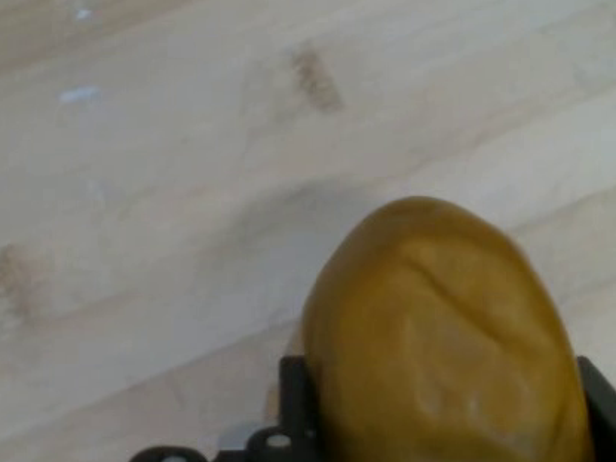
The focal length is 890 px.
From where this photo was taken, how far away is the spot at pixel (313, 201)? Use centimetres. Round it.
Approx. 24 centimetres.
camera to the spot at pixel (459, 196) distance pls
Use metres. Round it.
Approx. 0.24 metres.
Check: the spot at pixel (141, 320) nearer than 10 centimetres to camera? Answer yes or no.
No.
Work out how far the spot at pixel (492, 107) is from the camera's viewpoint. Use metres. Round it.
Approx. 0.25 metres.
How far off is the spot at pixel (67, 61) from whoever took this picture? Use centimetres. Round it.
Approx. 26 centimetres.
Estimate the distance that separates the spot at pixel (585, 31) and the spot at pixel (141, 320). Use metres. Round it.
Approx. 0.15 metres.
